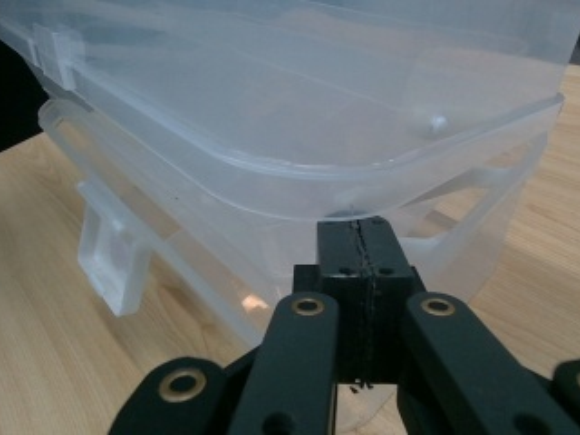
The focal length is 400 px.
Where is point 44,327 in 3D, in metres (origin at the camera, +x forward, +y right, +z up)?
(0.294, -0.176, -0.079)

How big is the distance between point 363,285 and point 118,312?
180 millimetres

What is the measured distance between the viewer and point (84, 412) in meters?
0.241

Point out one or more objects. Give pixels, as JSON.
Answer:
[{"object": "translucent lid", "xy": [296, 118]}]

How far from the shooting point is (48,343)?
0.283 meters

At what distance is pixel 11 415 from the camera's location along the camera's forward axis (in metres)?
0.249

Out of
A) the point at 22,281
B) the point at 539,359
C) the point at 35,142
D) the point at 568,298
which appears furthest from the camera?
the point at 35,142

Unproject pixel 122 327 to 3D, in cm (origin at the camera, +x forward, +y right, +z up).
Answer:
(28.0, -11.6, -7.6)

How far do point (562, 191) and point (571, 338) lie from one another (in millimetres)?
130

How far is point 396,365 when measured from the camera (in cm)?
8.3

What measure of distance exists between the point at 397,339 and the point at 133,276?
172mm

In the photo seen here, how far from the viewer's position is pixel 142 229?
20.8 cm

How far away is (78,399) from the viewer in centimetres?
24.8

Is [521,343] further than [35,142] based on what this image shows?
No

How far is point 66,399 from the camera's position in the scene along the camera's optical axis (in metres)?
0.249

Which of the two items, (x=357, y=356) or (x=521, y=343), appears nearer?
(x=357, y=356)

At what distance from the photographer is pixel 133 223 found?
0.682ft
